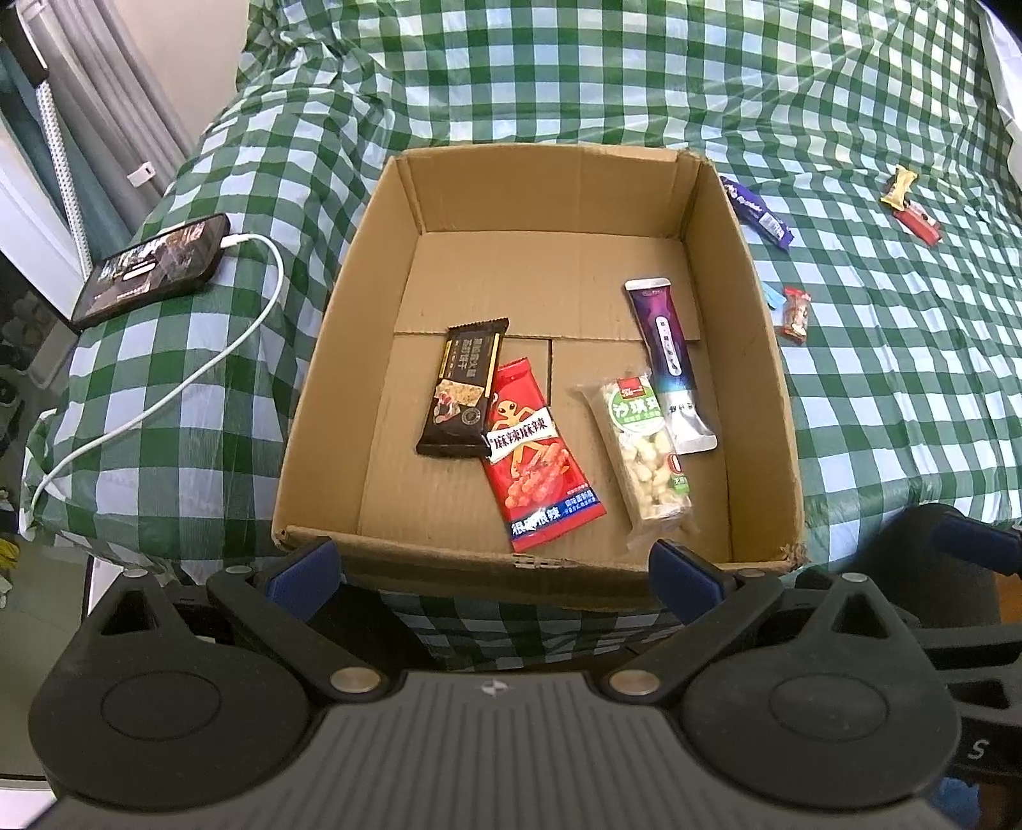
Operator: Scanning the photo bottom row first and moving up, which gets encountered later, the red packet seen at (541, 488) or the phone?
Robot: the phone
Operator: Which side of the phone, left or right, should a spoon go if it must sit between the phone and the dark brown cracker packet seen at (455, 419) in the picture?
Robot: right
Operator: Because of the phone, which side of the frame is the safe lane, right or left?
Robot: right
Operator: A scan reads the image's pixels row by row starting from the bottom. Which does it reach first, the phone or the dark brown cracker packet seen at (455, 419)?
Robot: the dark brown cracker packet
